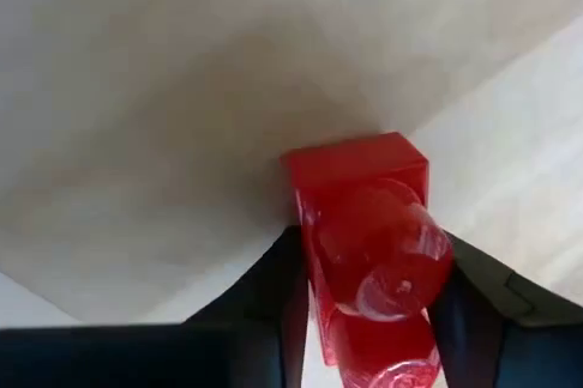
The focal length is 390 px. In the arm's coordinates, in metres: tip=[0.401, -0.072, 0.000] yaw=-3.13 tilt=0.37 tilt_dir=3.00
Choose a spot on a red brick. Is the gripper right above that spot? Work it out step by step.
Red brick: pixel (367, 238)
Spot straight below the gripper: (351, 230)
Gap right in the image ≈ -0.014 m (measured parallel to the ground, though from here the point appears right of the landing spot)
Gap up in the image ≈ 0.021 m (measured parallel to the ground, though from here the point appears below the landing spot)
Image right, in the arm's axes = (cos(yaw), sin(yaw)) = (cos(-3.13), sin(-3.13)) = (-1.000, -0.012)
Image up, in the arm's axes = (-sin(yaw), cos(yaw)) = (0.012, -1.000)
Move = gap right × image right + gap up × image up = -0.014 × (-1.000, -0.012) + 0.021 × (0.012, -1.000) = (0.014, -0.021) m
Target = tip + move = (0.401, -0.072) + (0.014, -0.021) = (0.415, -0.093) m
Length of the move = √(0.014² + (-0.021)²) = 0.025 m
Lined up (within 0.02 m)? 0.025 ≥ 0.02, so no
